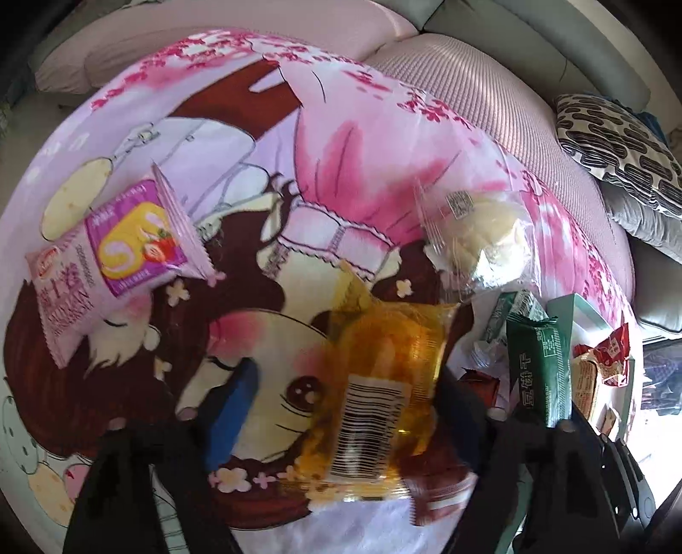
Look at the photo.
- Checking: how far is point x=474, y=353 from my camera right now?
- Depth: 5.6 inches.
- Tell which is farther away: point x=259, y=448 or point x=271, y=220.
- The farther one is point x=271, y=220.
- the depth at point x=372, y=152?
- Approximately 6.4 inches.
